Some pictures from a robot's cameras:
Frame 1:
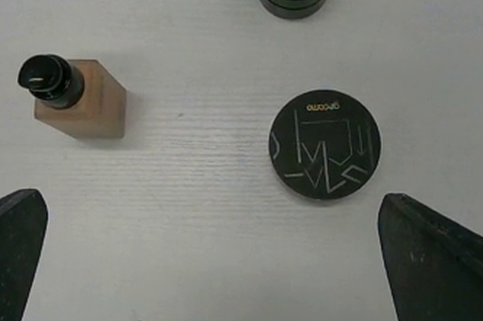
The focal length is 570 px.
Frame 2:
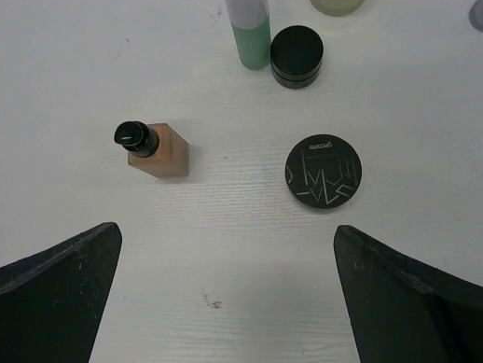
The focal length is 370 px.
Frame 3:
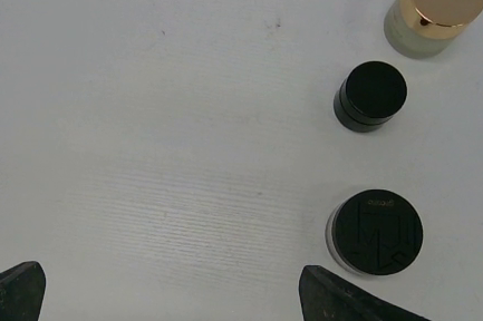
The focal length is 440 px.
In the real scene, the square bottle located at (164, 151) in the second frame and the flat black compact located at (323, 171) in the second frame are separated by 12.6 cm, point to point.
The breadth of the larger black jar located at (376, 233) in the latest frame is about 6.3 cm.
